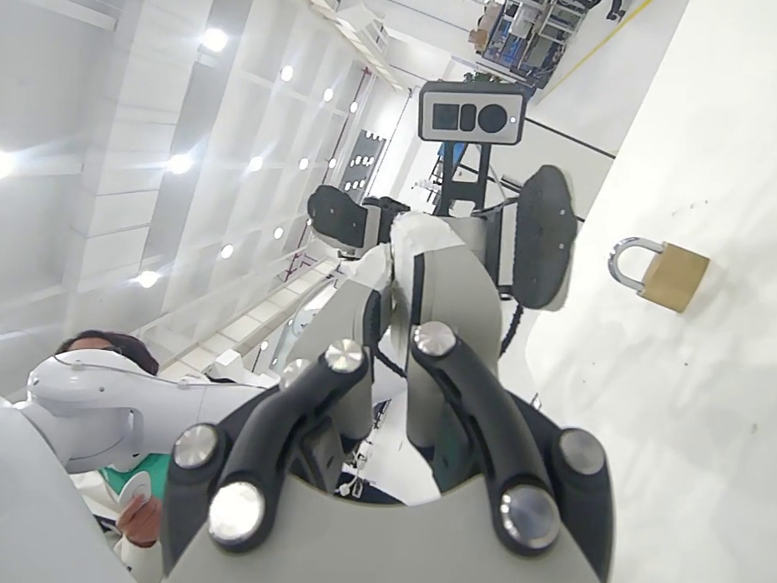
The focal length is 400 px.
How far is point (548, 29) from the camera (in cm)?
534.7
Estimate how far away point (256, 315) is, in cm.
641.1
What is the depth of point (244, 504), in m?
0.063
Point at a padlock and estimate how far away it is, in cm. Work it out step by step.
Position in the image: (674, 272)
Edge pixels: (643, 297), (665, 244)
Apparent size = √((665 − 643)² + (297 − 244)²) = 57 px
True size ≈ 4.1 cm
Depth = focal length × true size / apparent size = 400 × 4.1 / 57 = 28.8 cm
